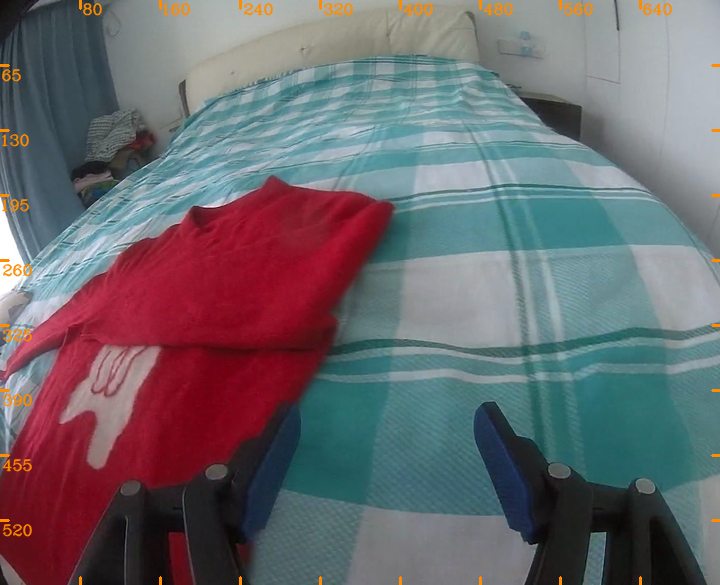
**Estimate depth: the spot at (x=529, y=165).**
That's 29.4 cm.

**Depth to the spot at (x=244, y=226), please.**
The depth is 31.7 cm.

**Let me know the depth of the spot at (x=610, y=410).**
11.4 cm or so.

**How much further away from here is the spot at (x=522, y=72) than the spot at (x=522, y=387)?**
111.3 cm more distance.

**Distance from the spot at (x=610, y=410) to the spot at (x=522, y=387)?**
Just about 5.1 cm.

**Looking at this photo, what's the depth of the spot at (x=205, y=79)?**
141.1 cm.

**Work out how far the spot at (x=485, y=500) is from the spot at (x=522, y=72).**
~190.8 cm

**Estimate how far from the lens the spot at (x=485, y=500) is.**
The spot at (x=485, y=500) sits about 10.3 cm away.

